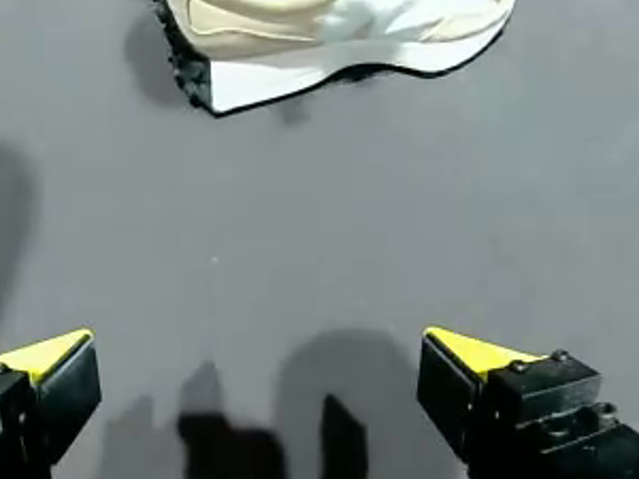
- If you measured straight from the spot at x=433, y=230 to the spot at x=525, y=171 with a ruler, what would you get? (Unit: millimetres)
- Roughly 85 millimetres in a straight line.
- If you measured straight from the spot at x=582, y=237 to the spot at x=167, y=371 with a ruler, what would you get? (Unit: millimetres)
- Roughly 264 millimetres in a straight line.
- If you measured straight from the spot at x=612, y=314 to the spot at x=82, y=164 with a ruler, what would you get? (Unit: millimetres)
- Roughly 354 millimetres in a straight line.
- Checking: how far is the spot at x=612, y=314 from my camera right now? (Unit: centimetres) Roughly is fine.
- I'd estimate 25 centimetres.
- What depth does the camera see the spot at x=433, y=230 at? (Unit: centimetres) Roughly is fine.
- It's 26 centimetres away.
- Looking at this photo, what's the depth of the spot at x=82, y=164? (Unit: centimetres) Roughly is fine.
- The depth is 25 centimetres.
